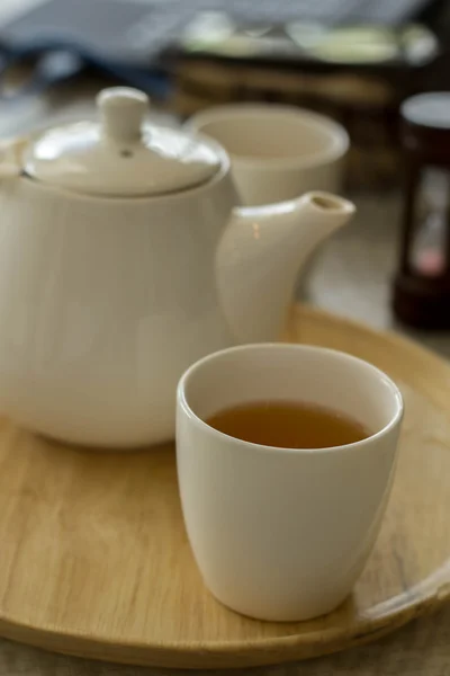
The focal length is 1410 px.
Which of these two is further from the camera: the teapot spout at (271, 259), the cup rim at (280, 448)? The teapot spout
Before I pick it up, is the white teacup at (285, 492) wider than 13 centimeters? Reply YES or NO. NO
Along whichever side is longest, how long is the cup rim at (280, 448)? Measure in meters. 0.076 meters
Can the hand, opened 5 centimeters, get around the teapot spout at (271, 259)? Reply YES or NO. YES
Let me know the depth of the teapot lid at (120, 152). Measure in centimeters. 54.2 centimeters
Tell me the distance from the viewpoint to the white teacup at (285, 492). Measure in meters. 0.453 meters
